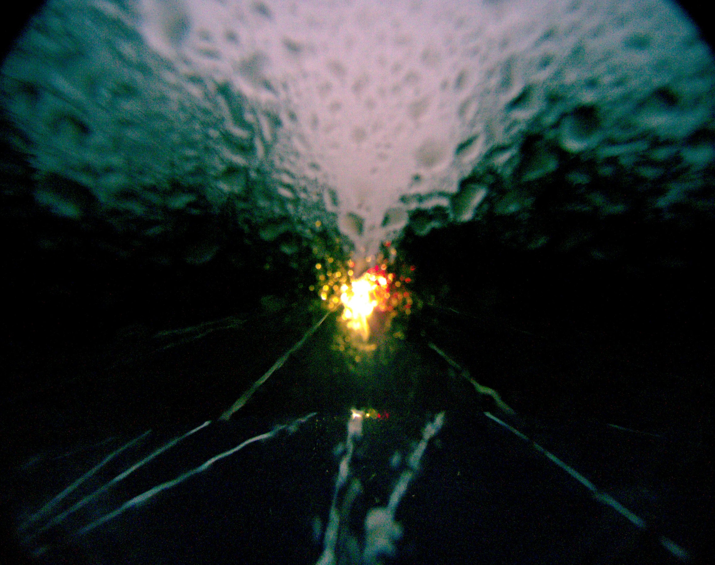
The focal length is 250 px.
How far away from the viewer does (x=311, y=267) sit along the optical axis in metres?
47.0

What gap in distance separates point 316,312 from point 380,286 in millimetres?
32542

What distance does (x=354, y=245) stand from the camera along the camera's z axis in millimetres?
78851

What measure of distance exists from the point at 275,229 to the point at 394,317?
1810 cm

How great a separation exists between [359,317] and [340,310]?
145 inches

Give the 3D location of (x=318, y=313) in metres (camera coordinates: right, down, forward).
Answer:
(-2.30, 1.62, 14.27)

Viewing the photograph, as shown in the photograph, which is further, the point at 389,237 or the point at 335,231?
the point at 389,237

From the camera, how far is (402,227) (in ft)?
231

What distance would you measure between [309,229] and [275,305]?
15.1 metres

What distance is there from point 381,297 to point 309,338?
3954 centimetres

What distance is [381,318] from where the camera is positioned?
11.5 metres

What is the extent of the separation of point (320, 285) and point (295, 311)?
37280 mm

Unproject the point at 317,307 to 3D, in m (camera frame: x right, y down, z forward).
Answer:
(-3.10, 1.65, 18.98)

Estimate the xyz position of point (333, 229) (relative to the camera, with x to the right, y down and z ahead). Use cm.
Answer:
(-454, -999, 4490)

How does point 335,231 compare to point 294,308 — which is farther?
point 335,231

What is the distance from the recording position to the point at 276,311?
56.6 feet

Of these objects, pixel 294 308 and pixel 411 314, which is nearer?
pixel 411 314

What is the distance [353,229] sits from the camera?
79.3 meters

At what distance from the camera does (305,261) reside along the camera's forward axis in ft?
134

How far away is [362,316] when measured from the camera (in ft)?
41.0

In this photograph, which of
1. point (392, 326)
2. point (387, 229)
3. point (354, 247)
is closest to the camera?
point (392, 326)

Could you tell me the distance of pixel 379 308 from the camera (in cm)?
1552

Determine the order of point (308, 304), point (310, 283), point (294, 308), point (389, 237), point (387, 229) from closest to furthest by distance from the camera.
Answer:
1. point (294, 308)
2. point (308, 304)
3. point (310, 283)
4. point (389, 237)
5. point (387, 229)
